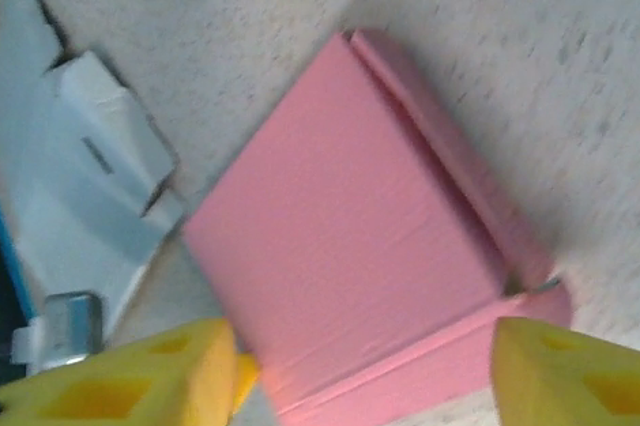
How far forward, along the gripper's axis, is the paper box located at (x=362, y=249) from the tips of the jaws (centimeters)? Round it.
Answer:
That'd be 13 centimeters.
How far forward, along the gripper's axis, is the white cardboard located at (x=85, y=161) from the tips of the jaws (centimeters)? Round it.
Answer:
That'd be 32 centimeters.
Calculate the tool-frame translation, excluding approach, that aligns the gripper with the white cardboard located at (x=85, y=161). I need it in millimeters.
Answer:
It's 225 millimeters to the left and 132 millimeters down in the gripper's frame.
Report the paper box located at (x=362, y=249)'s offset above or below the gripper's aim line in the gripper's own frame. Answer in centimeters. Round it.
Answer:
The TCP, moving up or down in gripper coordinates to center on the paper box located at (x=362, y=249), needs to go 8 centimeters down.
